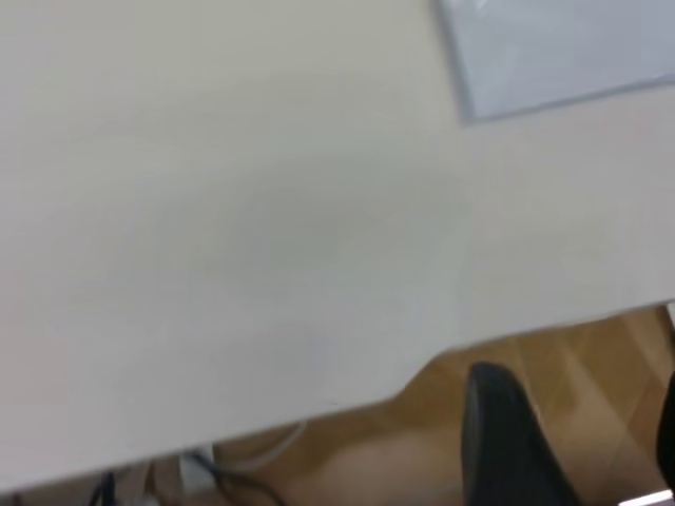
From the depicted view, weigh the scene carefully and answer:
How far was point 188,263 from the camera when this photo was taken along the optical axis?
47.8 centimetres

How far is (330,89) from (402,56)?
0.067 meters

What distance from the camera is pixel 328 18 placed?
0.543m

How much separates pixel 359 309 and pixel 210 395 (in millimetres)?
121

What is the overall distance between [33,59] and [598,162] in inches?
17.99

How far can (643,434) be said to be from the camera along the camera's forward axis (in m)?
1.405

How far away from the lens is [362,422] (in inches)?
53.44

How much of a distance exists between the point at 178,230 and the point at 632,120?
0.369 meters

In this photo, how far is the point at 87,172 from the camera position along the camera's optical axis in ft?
1.625

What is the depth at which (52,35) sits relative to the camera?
52.8 centimetres

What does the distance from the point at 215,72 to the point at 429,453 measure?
1033 mm

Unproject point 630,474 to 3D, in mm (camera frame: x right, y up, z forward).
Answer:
(603, -454, 1378)

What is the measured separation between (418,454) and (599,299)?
3.099ft

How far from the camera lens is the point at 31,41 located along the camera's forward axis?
1.726 feet

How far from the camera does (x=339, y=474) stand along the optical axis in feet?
4.377

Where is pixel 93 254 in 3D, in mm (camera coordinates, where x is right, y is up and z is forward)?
(-184, 4, 477)

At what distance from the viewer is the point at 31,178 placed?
49.2 centimetres

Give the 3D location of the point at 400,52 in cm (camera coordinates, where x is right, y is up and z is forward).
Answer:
(4.6, 17.3, 53.7)
